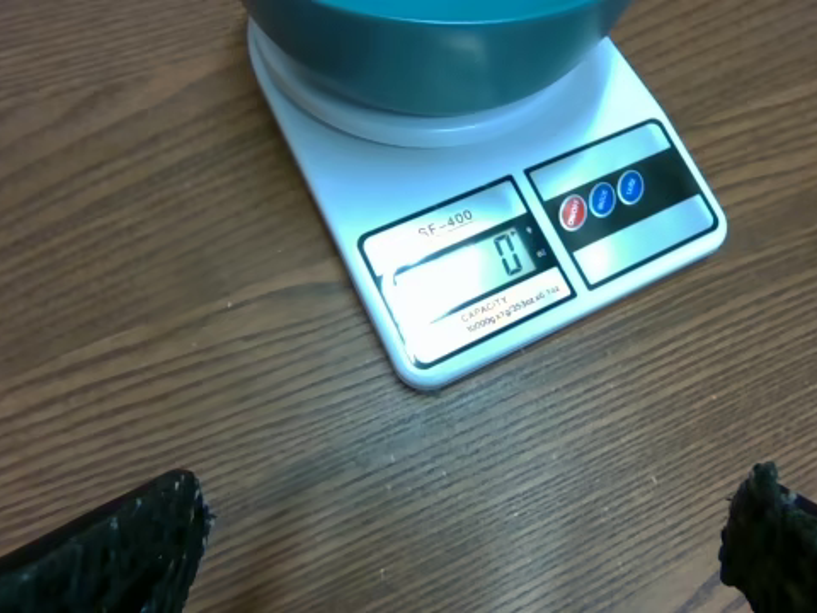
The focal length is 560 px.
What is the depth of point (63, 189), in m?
0.224
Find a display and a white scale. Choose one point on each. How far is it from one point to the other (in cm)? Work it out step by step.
Display: at (472, 269), depth: about 20.9 cm
White scale: at (514, 211), depth: about 21.7 cm
Gap across the image: about 2.9 cm
Depth gap = 21.7 - 20.9 = 0.8 cm
Distance = sqrt(gap across the image^2 + depth gap^2) = sqrt(2.9^2 + 0.8^2) = 3.0 cm
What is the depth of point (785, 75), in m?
0.284
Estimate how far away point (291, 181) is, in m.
0.235
